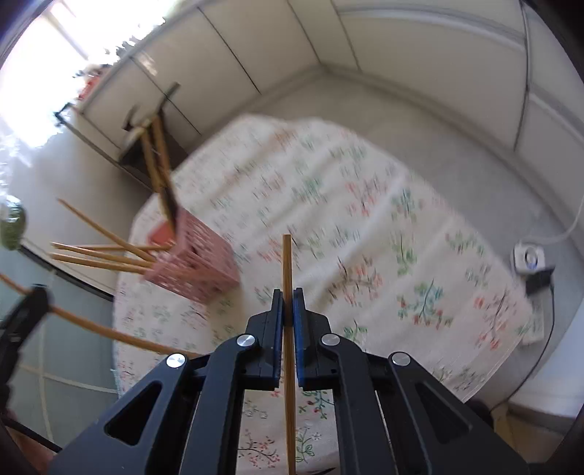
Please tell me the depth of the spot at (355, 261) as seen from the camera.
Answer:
21.9 cm.
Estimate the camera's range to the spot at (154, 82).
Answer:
75.5 cm.
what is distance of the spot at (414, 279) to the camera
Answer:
18.3 cm.
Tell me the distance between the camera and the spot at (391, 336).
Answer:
17.0 cm.
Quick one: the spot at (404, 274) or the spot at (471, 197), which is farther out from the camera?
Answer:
The spot at (471, 197).
